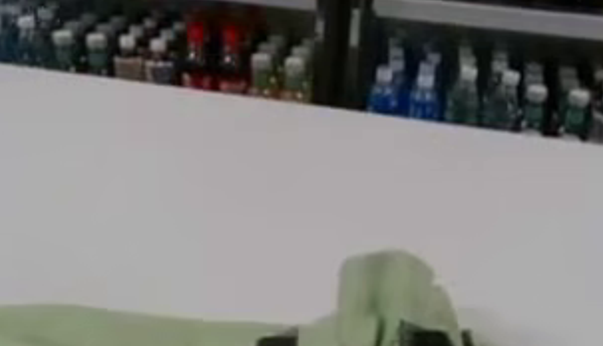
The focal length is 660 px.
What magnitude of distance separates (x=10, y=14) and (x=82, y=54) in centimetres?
17.7

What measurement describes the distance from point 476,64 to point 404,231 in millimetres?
1025

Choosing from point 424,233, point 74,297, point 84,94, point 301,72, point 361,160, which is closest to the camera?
point 74,297

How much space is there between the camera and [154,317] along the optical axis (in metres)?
0.350

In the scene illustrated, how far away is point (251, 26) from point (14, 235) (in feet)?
3.613

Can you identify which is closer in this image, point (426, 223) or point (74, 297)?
point (74, 297)

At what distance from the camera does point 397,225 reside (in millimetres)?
437

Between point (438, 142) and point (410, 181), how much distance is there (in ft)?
0.250

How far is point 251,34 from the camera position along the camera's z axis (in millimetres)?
1424

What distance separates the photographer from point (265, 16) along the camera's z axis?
1.486 metres

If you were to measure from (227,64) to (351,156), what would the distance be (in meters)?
0.874

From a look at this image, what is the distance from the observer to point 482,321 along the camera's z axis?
1.171 feet

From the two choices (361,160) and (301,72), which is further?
(301,72)

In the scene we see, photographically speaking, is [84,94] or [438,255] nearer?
[438,255]

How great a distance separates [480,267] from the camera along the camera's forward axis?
0.401 metres

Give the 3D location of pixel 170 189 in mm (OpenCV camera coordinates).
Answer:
(-91, 12, 465)

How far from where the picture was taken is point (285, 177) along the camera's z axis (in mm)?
484

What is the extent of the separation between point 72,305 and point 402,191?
235 millimetres

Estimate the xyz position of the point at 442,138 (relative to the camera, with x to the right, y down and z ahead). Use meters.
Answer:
(0.119, -0.029, 0.550)

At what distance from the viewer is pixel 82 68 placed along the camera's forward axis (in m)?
1.446

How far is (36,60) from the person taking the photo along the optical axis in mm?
1440

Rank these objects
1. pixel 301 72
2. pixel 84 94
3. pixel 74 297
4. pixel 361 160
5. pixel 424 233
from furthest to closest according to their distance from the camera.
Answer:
pixel 301 72 → pixel 84 94 → pixel 361 160 → pixel 424 233 → pixel 74 297

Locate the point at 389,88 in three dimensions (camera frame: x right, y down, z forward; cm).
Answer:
(17.4, -16.5, 130.3)
